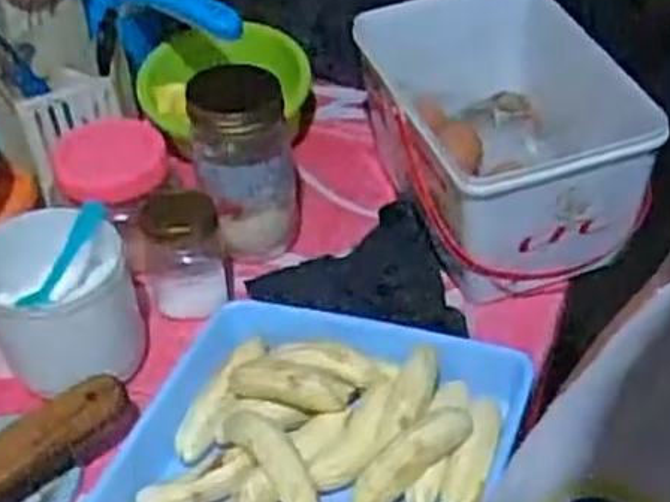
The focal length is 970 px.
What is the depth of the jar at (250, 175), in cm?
75.4
